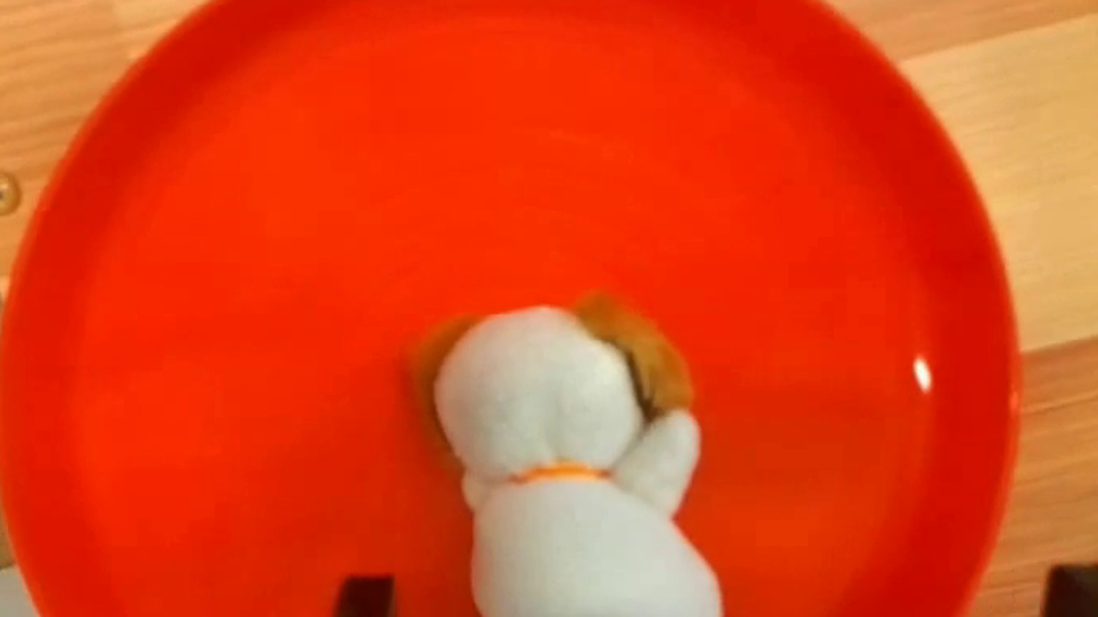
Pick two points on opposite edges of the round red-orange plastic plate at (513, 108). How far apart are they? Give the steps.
Physical size ≈ 18.4 cm
Edge pixels: (21, 257), (1005, 480)
Size in the image = √((1005 - 21)² + (480 - 257)²) = 1009 px
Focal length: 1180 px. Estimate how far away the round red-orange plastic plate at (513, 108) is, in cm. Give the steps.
Depth = focal length × physical size / size in the image = 1180 × 18.4 / 1009 = 21.5 cm
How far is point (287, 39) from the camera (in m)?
0.210
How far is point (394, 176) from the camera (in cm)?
22.0
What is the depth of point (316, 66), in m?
0.214
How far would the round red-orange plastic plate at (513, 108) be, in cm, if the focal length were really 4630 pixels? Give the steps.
Depth = focal length × physical size / size in the image = 4630 × 18.4 / 1009 = 84.4 cm
